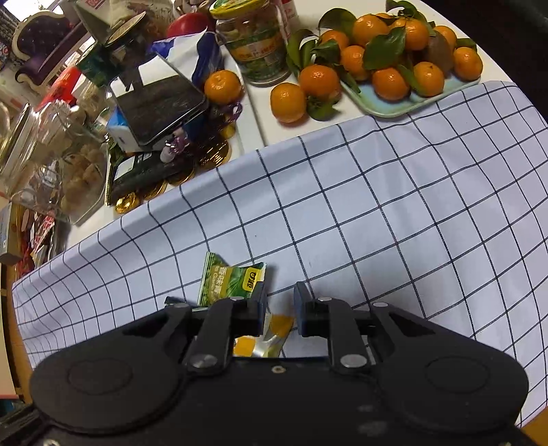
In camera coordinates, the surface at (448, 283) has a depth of 18.1 centimeters.
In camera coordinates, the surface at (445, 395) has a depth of 3.7 centimeters.
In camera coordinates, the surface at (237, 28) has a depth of 20.7 centimeters.
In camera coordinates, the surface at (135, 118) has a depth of 21.6 centimeters.
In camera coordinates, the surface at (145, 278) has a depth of 26.2 centimeters.
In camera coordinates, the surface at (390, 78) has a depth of 21.1 centimeters.
